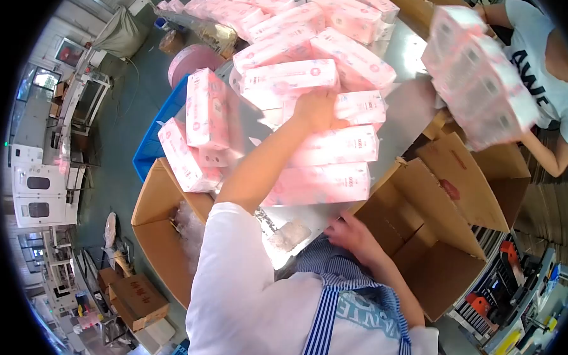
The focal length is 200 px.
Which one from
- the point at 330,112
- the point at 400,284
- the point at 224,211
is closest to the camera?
the point at 224,211

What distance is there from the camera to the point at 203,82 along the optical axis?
517 millimetres

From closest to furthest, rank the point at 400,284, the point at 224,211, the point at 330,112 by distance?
the point at 224,211 < the point at 400,284 < the point at 330,112

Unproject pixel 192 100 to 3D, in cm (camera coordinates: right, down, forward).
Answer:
(-28.4, -23.6, 52.0)

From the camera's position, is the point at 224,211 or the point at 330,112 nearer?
the point at 224,211

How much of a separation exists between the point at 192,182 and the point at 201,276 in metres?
0.368

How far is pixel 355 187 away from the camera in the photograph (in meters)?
0.407

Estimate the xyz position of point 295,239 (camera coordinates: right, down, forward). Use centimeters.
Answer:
(3.3, 18.3, 55.9)

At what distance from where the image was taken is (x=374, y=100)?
16.07 inches

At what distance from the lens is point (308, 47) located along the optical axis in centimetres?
49.0

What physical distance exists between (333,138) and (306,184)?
0.120 meters

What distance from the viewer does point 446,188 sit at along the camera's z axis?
550 millimetres

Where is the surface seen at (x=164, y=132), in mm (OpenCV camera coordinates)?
(-396, -146, 542)

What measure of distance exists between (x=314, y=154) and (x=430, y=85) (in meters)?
0.485

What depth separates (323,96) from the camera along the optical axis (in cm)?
40.7

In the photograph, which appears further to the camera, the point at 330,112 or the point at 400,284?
the point at 330,112

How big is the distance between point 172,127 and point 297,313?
595mm

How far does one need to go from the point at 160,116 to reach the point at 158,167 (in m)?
0.784

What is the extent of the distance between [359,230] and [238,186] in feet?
0.821

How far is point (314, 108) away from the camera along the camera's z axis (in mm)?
379

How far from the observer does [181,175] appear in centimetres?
51.2

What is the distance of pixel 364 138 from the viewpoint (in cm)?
41.1
